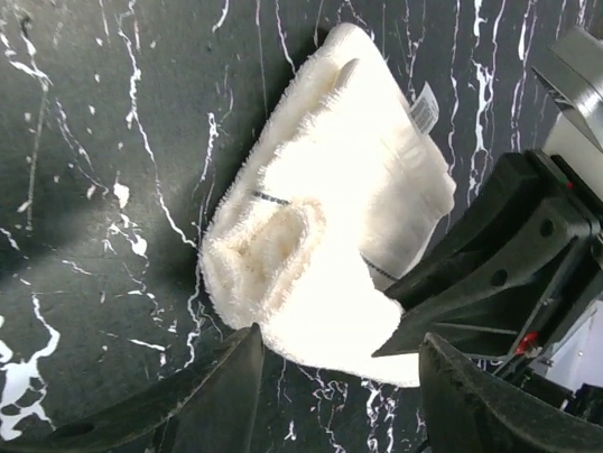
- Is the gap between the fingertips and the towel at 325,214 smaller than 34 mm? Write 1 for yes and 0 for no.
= 0
